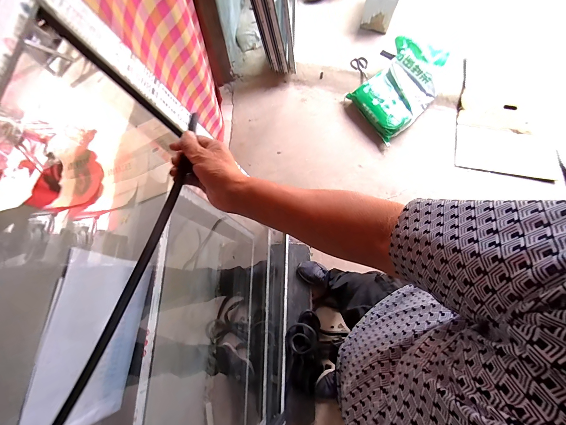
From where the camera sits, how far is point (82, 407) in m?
0.461

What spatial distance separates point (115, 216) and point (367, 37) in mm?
2582

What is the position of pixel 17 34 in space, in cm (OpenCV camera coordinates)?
(-29.5, -19.7, 28.1)

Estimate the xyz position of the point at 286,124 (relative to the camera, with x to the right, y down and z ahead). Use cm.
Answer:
(2.3, -56.1, 161.1)

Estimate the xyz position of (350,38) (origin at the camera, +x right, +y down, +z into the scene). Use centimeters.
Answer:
(48.0, -124.2, 180.9)

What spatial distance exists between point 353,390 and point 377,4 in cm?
200.3

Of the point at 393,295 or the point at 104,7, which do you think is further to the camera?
the point at 104,7

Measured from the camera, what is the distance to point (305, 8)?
1969 millimetres

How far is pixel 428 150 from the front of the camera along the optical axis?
1.595 metres

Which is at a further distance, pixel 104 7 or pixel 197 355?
pixel 197 355

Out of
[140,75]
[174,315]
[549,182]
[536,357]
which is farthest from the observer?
[549,182]

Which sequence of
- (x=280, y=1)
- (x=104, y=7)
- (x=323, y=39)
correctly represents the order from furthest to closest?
(x=323, y=39) → (x=280, y=1) → (x=104, y=7)

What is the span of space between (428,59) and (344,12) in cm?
84.7

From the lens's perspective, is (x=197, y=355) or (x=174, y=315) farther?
(x=174, y=315)

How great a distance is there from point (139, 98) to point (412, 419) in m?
0.579

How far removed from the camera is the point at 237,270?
1.395 m

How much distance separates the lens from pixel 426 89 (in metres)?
1.551

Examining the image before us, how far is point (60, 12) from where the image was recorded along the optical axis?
0.323m

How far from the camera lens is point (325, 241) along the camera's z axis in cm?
34.9

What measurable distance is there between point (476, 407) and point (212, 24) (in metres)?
1.655

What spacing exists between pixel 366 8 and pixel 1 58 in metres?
1.932

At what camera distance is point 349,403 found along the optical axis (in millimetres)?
326

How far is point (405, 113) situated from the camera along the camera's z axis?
4.973 ft
